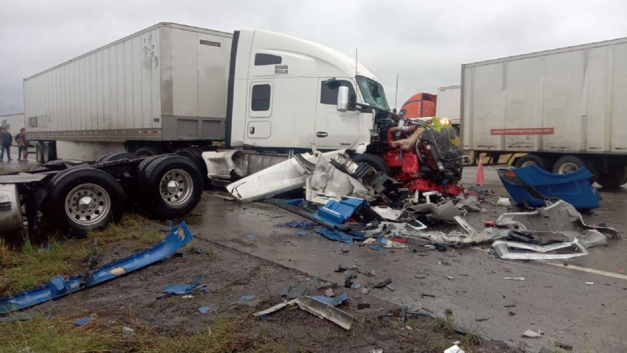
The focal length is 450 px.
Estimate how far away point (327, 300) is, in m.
3.688
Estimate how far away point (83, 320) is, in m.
3.232
